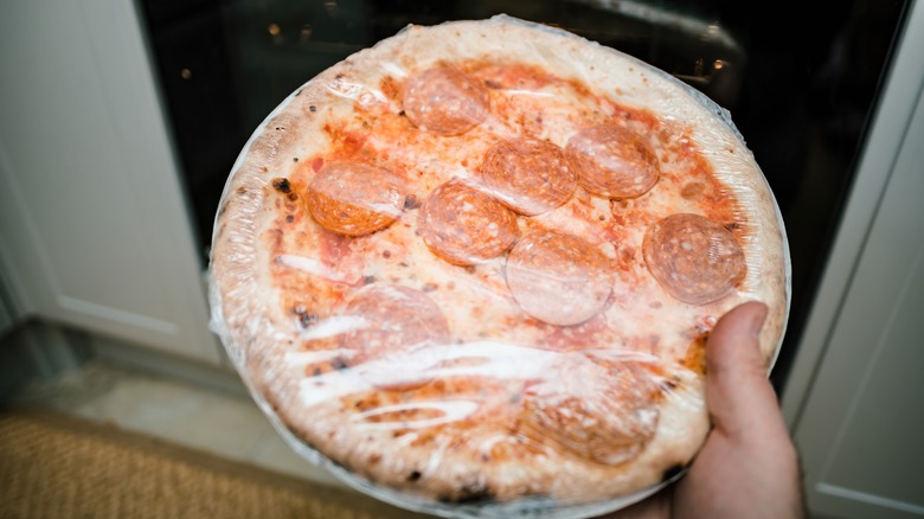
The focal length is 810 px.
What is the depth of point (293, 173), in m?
0.40
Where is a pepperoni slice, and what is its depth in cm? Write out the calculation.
Position in the image: (595, 409)
Opposite edges: (524, 401), (659, 416)
Apparent span = sqrt((659 - 524)^2 + (416 - 401)^2) = 136 px
Physical span: about 6.0 cm
Distance = focal length * physical span / apparent span = 810 * 6.0 / 136 = 35.7 cm
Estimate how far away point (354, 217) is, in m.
0.39
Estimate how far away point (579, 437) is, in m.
0.35
